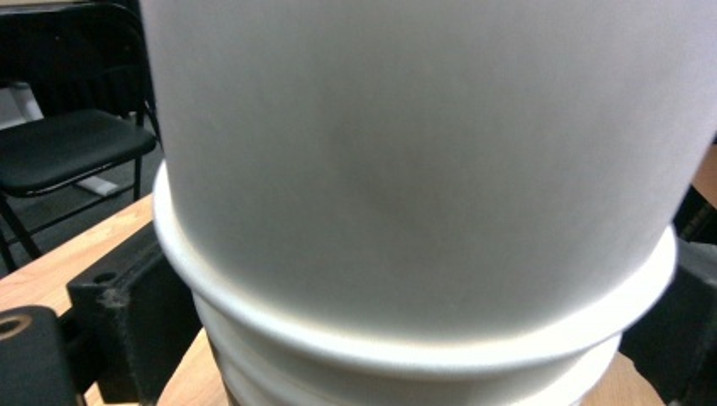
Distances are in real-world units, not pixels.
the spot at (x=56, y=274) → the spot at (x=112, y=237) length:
0.07 metres.
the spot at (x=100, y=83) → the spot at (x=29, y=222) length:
0.58 metres.
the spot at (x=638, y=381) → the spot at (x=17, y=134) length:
1.49 metres.
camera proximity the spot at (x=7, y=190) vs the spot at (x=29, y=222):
The spot at (x=7, y=190).
